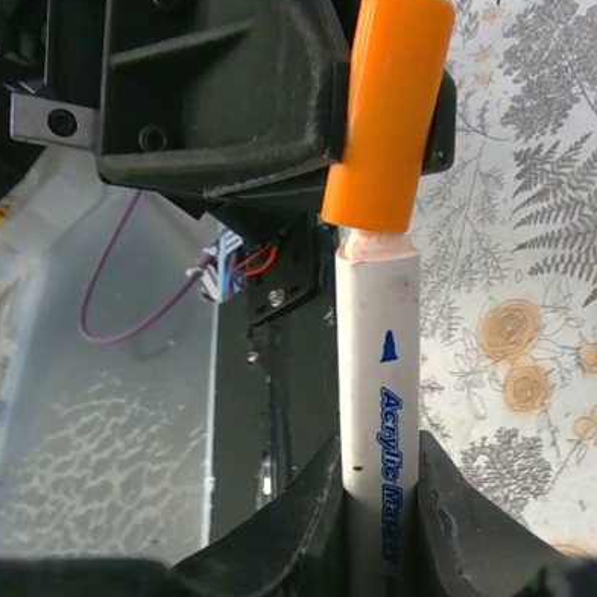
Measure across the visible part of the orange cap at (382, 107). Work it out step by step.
Real size ~ 1.1 cm
Endpoints: (348, 101), (432, 117)
Apparent size = sqrt((432 - 348)**2 + (117 - 101)**2) = 86 px
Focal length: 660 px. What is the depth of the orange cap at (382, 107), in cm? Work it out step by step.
Depth = focal length * real size / apparent size = 660 * 1.1 / 86 = 8.4 cm
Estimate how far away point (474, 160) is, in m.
0.464
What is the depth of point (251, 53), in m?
0.107
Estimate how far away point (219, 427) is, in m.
0.497
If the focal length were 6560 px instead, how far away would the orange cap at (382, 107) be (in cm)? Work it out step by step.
Depth = focal length * real size / apparent size = 6560 * 1.1 / 86 = 83.9 cm
